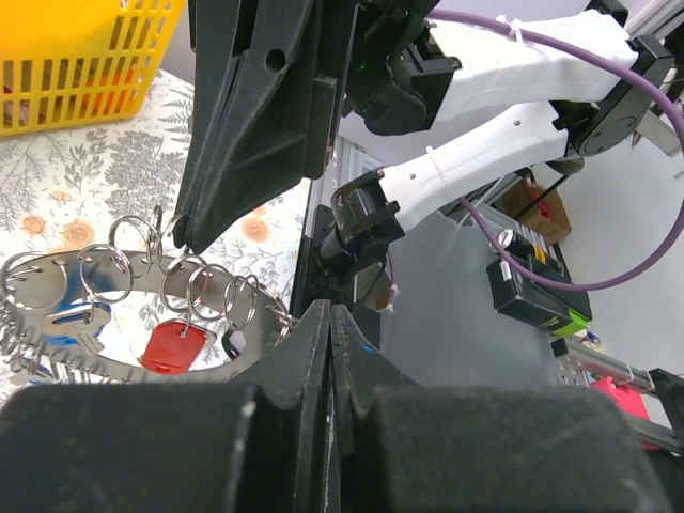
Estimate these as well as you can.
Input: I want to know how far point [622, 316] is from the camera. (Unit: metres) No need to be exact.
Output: 2.22
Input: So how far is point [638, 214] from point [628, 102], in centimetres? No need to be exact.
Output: 233
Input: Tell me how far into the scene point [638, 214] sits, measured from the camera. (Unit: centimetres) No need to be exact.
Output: 225
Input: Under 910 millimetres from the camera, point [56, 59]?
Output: yes
